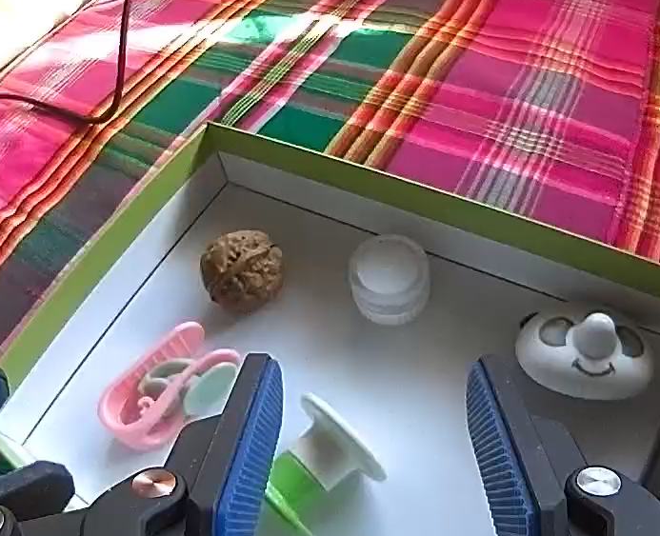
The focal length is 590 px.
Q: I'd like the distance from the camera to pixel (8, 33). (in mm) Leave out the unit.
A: 396
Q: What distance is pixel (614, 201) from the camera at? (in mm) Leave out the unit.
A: 217
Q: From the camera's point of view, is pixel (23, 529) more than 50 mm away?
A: yes
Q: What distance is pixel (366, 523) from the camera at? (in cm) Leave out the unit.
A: 16.4
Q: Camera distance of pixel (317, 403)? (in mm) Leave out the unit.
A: 153
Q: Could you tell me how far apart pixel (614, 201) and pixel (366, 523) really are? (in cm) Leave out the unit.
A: 15.6
